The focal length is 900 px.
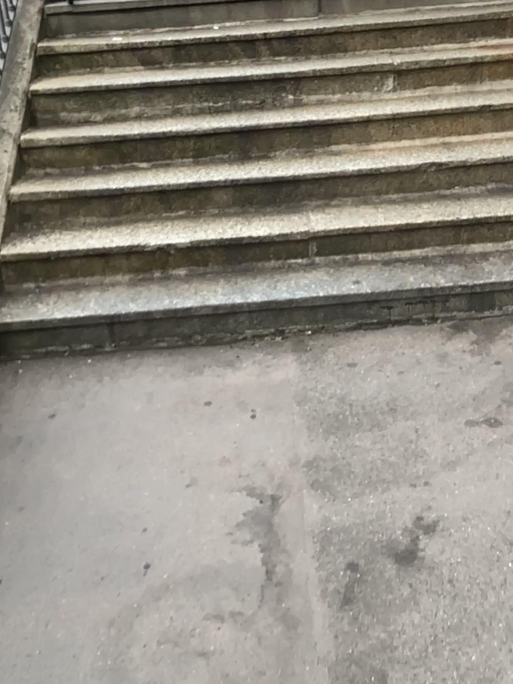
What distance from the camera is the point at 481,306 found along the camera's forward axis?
3656 mm

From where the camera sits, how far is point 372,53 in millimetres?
4632

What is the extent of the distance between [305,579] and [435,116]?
2.77 meters

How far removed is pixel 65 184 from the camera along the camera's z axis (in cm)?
414

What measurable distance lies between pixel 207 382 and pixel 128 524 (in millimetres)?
882

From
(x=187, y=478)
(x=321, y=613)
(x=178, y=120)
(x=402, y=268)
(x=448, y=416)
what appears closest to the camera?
(x=321, y=613)

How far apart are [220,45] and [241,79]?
33cm

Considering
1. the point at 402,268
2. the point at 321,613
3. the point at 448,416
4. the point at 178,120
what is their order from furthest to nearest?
the point at 178,120 > the point at 402,268 > the point at 448,416 > the point at 321,613

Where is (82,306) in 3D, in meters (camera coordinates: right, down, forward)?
(-0.72, -0.15, 3.78)

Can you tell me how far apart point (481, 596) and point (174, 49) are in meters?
3.64

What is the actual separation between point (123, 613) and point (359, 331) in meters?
1.72

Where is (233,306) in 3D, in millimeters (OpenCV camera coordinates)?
(-96, -150, 3793)

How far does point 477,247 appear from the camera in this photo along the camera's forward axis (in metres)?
3.77

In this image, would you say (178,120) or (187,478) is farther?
(178,120)

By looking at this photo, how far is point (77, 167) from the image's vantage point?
4256 millimetres

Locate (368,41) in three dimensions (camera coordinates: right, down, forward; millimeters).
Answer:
(597, -1611, 4751)

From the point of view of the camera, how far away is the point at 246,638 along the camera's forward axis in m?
2.10

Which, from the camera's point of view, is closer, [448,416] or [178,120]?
[448,416]

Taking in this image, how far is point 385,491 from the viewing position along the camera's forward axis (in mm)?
2582

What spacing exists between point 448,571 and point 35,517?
118cm

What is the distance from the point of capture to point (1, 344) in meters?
3.76

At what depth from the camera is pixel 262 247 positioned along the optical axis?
13.0ft
